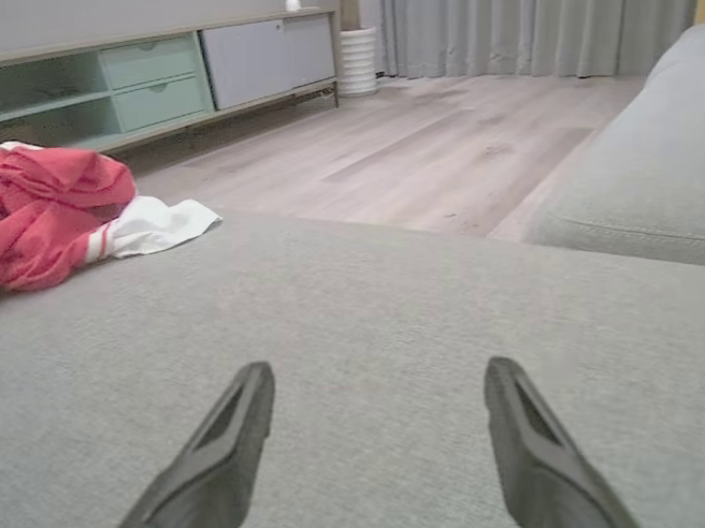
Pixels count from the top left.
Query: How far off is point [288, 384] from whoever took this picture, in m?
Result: 0.262 metres
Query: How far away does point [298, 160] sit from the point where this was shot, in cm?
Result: 220.2 centimetres
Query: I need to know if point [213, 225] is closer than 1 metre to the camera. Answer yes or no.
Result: Yes
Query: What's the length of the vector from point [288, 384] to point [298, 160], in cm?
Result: 200.4 centimetres
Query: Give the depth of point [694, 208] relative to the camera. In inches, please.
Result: 19.9 inches
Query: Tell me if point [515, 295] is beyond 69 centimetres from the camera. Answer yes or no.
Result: No
